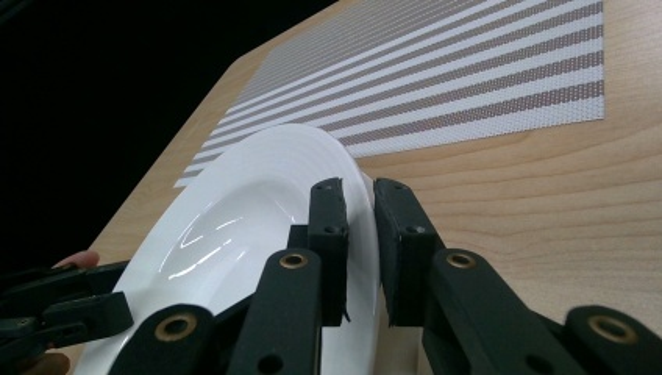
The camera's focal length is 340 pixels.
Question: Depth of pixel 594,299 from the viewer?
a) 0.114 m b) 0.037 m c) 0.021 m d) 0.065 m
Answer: a

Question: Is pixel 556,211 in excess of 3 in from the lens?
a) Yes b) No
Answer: a

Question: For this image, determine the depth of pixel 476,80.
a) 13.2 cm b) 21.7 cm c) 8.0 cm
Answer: b

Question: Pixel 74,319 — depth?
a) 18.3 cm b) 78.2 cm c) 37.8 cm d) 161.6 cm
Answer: a

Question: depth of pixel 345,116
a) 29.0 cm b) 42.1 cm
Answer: a

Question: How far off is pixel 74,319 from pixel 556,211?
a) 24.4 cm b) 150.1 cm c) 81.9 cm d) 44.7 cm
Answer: a

